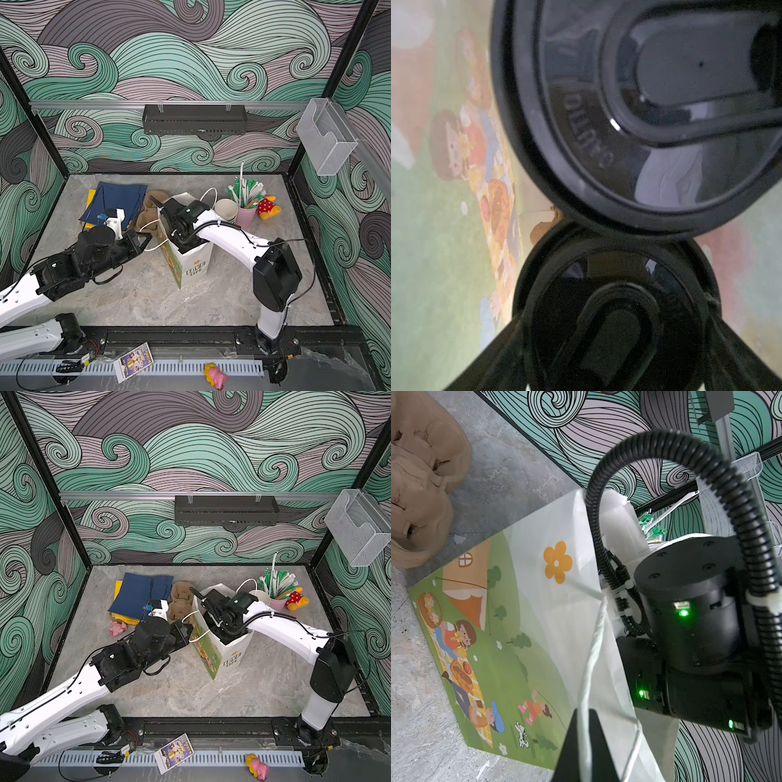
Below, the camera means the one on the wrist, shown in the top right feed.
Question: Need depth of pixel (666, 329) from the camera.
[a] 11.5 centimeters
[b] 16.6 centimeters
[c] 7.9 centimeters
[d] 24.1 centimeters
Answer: c

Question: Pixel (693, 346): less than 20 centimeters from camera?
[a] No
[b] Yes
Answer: b

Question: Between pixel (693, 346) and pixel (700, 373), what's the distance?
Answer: 0.7 centimeters

